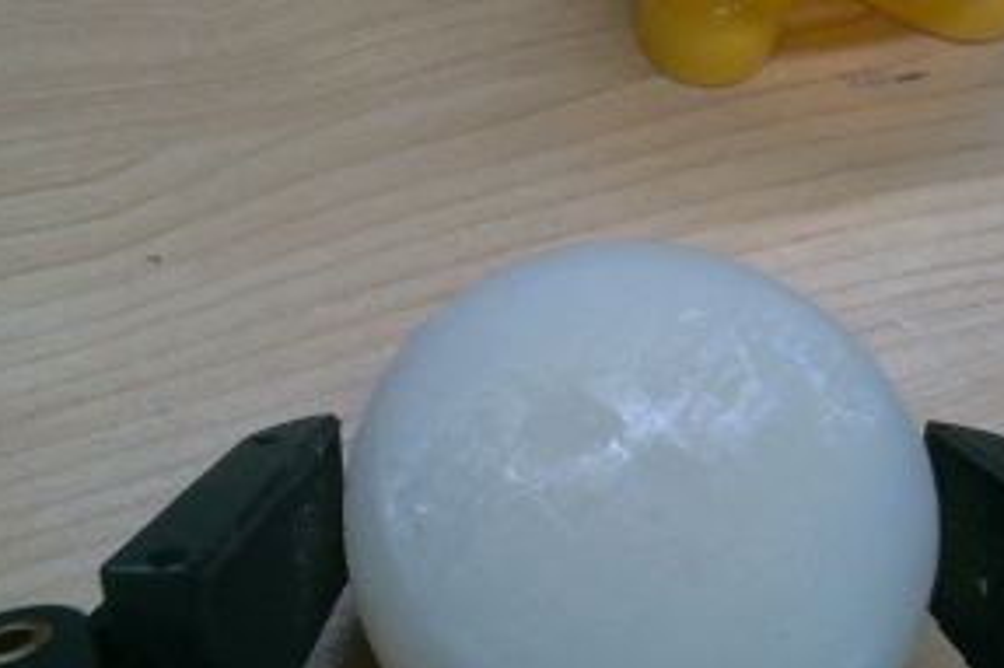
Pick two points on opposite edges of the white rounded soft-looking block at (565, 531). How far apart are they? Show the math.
True span: about 6.1 cm
Endpoints: (348, 531), (935, 531)
Span in the image = 935 - 348 = 587 px
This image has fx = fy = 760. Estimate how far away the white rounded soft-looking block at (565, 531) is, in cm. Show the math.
Depth = focal length * true span / span in the image = 760 * 6.1 / 587 = 7.9 cm
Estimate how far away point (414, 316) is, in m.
0.130
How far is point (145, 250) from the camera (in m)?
0.134
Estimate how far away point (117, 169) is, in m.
0.142
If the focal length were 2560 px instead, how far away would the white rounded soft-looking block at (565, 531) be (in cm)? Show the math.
Depth = focal length * true span / span in the image = 2560 * 6.1 / 587 = 26.6 cm
